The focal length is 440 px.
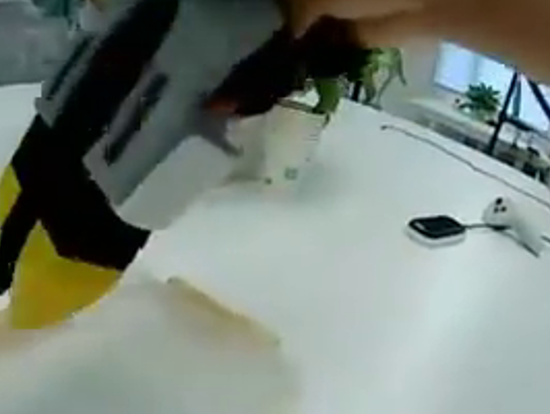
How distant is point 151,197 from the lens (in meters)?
0.11

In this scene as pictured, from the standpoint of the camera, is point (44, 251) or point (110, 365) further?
point (110, 365)

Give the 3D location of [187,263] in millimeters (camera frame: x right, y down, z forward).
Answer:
(-73, 47, 358)

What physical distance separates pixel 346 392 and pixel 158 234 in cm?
22.0

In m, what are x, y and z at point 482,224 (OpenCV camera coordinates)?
(0.350, 0.022, 0.673)

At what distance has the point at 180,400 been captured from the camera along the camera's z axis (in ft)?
0.74

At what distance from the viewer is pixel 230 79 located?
0.10 meters

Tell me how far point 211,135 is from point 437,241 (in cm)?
49.4

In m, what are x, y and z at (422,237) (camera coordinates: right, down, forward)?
(0.191, 0.035, 0.540)

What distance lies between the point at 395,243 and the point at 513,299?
16.2 centimetres

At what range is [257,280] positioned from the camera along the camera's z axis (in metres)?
0.36

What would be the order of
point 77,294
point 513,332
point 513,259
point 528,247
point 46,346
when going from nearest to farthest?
point 77,294 < point 46,346 < point 513,332 < point 513,259 < point 528,247

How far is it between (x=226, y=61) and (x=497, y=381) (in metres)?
0.34

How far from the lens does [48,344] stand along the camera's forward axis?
23.1 centimetres

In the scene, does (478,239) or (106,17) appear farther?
(478,239)

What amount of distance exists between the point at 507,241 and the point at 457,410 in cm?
44.7

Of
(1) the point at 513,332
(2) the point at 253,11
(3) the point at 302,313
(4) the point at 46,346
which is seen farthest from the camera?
(1) the point at 513,332

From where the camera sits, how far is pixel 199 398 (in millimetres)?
230

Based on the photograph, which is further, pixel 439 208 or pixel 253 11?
pixel 439 208

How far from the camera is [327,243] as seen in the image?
1.509 ft

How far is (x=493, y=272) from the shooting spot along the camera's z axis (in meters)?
0.51

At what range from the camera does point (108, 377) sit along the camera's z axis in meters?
0.22

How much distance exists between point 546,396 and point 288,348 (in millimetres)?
241
